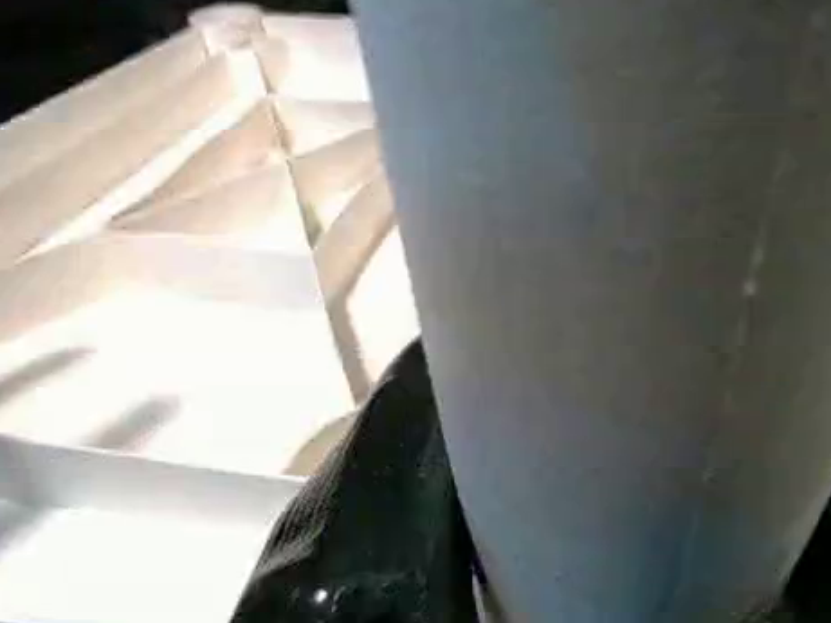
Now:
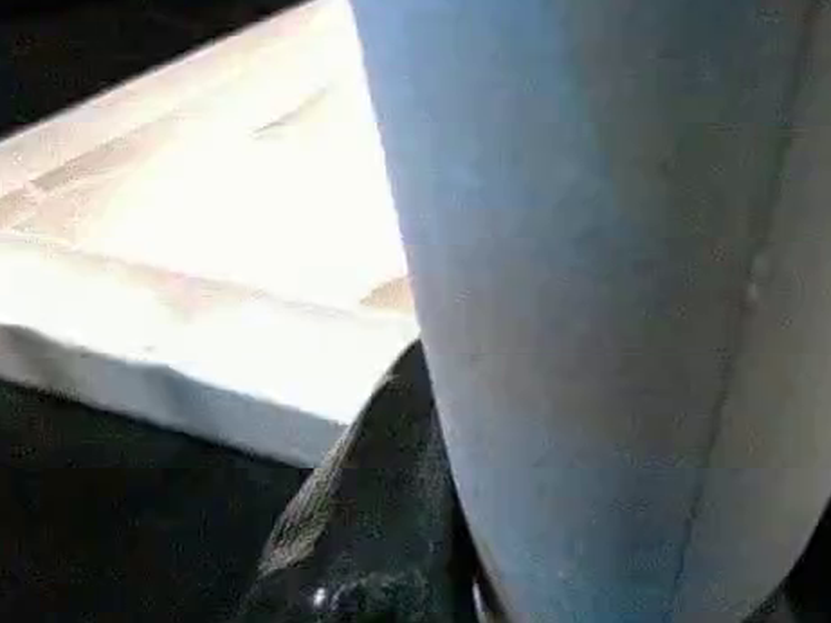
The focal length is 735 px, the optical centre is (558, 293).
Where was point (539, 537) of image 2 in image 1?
moved
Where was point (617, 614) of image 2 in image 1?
moved
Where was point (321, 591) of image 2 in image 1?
on the gripper
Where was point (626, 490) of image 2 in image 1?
moved
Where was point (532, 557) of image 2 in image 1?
moved
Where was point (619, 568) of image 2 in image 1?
moved
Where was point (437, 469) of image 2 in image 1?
on the gripper
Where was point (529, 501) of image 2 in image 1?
moved
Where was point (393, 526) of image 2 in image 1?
on the gripper
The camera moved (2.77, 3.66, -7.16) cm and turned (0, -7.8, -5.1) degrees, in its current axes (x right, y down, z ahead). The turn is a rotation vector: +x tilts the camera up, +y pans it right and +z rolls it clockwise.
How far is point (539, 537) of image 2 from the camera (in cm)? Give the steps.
In image 1: it moved, so can't triangulate
Depth by eye ≈ 6.8 cm
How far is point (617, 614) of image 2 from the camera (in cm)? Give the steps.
In image 1: it moved, so can't triangulate
Depth by eye ≈ 7.3 cm
